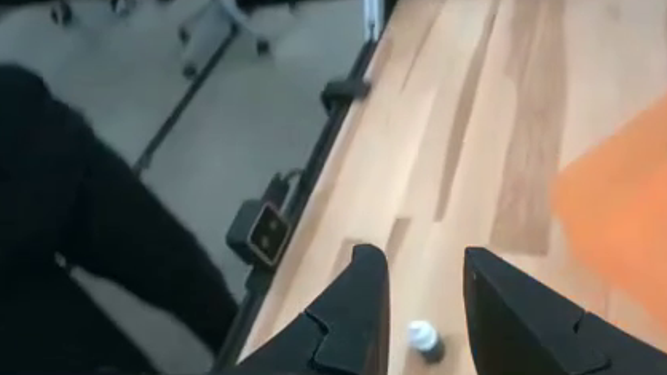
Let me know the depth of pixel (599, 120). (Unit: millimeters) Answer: 442
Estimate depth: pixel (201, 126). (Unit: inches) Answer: 86.3
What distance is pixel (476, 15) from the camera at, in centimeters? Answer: 60.5
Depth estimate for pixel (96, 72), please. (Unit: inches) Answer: 113.2
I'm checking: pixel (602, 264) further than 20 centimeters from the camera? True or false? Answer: true
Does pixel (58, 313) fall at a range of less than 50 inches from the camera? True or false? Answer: true
